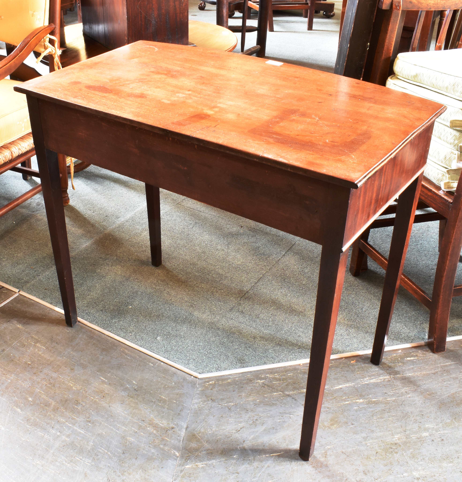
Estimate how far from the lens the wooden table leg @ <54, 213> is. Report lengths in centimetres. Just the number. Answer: 192.6
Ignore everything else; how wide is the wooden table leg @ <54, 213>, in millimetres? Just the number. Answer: 45
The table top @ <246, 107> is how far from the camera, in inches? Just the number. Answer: 64.8
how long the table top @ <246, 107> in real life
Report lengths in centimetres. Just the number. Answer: 87.7
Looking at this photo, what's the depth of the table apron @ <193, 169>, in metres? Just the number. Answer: 1.586
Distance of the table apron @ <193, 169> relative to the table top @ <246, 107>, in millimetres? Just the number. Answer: 188
